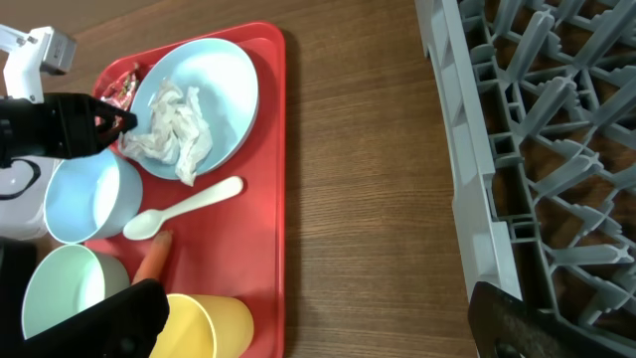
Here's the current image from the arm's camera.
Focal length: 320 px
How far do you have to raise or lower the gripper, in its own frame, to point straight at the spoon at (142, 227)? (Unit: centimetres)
Move 13.6 cm down.
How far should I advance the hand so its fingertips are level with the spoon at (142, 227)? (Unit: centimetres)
24.3 cm along the approach axis.
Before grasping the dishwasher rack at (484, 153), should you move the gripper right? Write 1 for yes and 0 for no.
1
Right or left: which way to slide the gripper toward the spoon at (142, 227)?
Confirmed: left.
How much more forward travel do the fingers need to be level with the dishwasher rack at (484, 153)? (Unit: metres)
The dishwasher rack at (484, 153) is 0.115 m ahead.
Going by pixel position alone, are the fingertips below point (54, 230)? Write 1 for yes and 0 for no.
1.
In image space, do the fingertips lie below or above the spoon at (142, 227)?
The fingertips appear below the spoon at (142, 227) in the 2D image.
